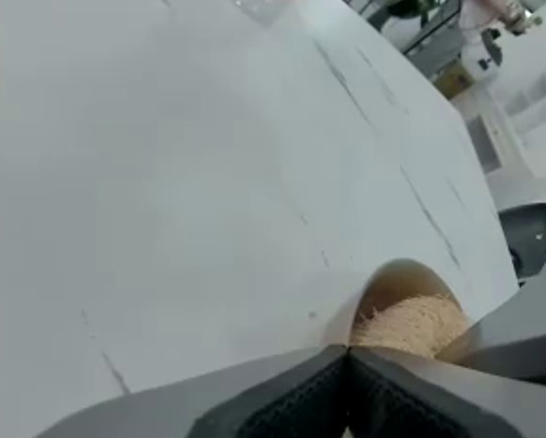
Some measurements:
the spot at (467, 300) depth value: 26 cm
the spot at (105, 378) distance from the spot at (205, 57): 20 cm
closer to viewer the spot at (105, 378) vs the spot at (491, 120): The spot at (105, 378)
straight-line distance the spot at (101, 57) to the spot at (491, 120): 252 cm
